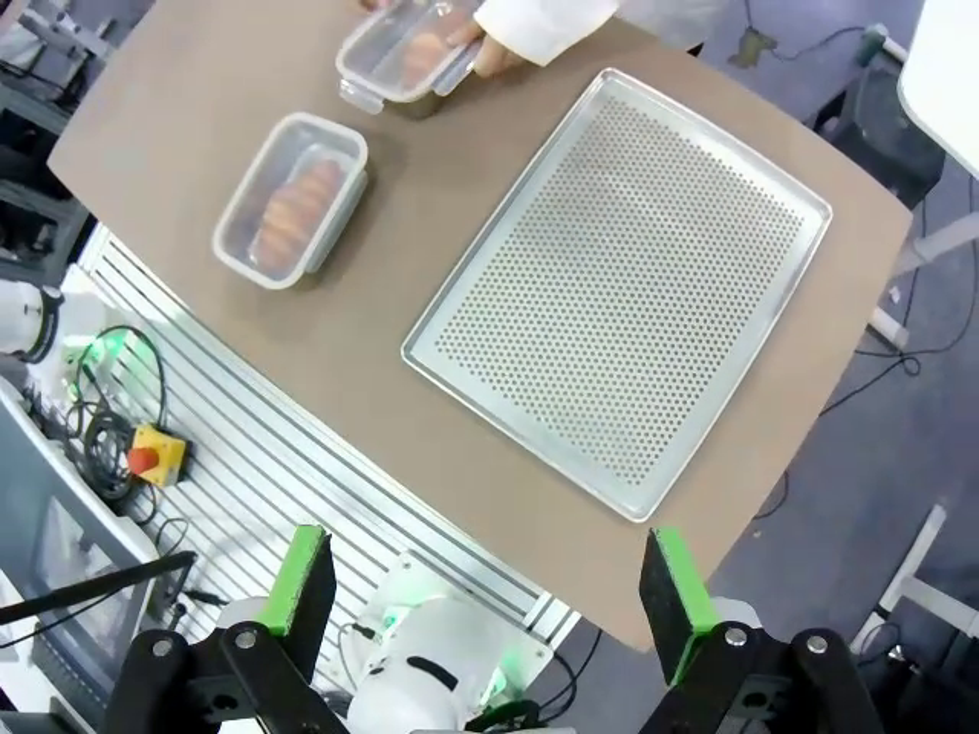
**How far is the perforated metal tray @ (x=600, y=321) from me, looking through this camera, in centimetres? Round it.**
About 55 centimetres.

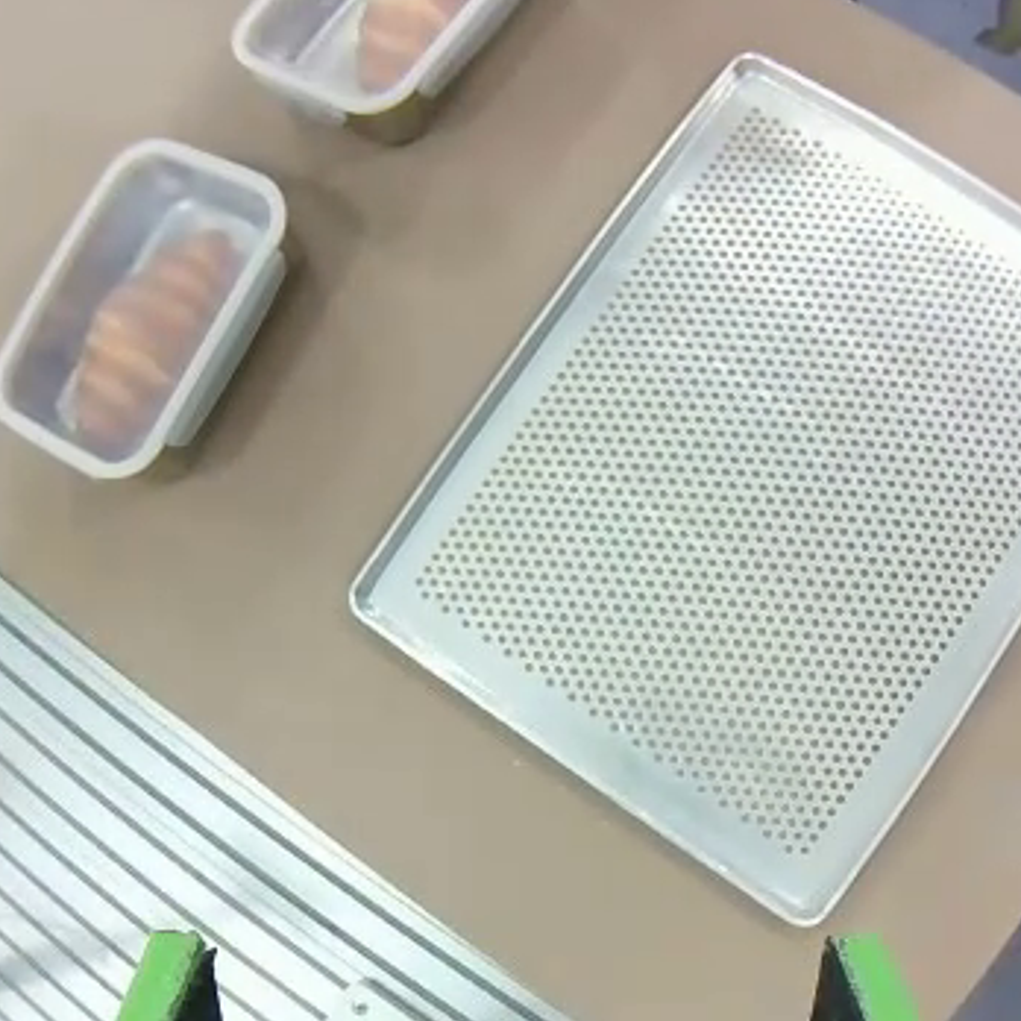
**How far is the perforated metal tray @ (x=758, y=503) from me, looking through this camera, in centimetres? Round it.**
About 55 centimetres.

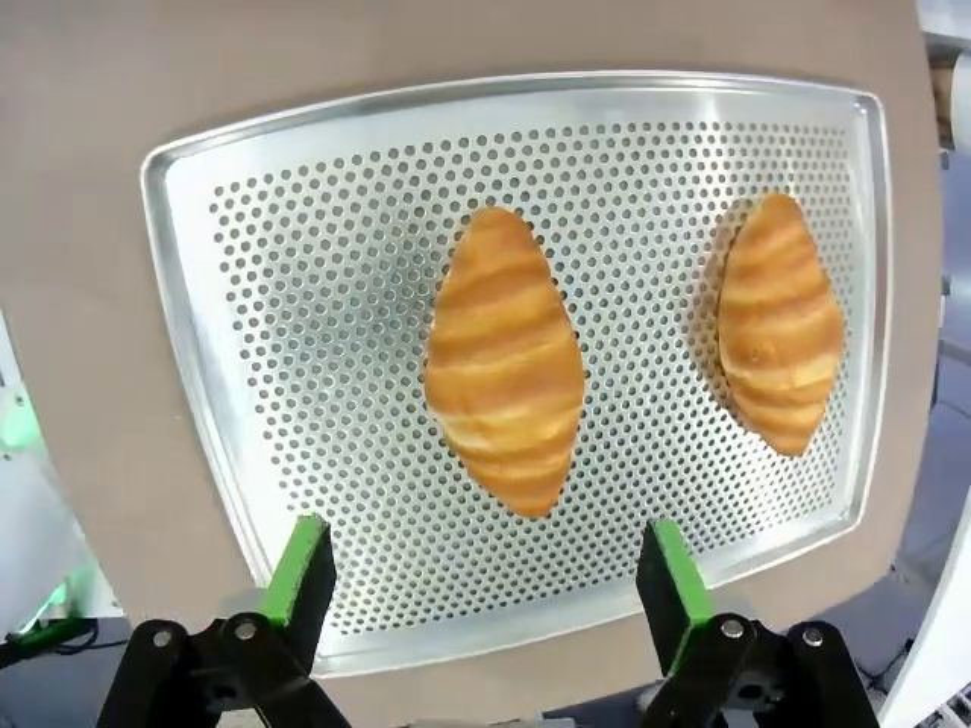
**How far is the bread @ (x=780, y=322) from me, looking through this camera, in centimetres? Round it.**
About 24 centimetres.

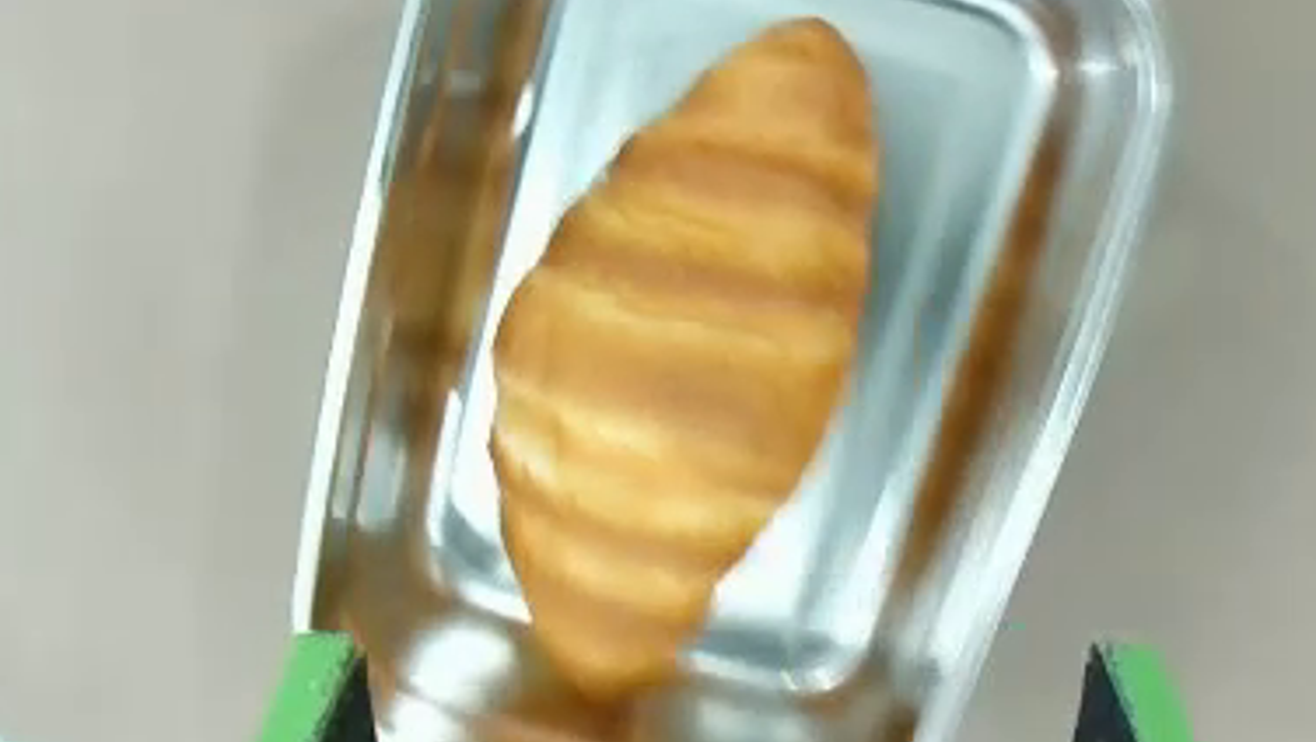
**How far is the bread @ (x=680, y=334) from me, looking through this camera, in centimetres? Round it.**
About 23 centimetres.

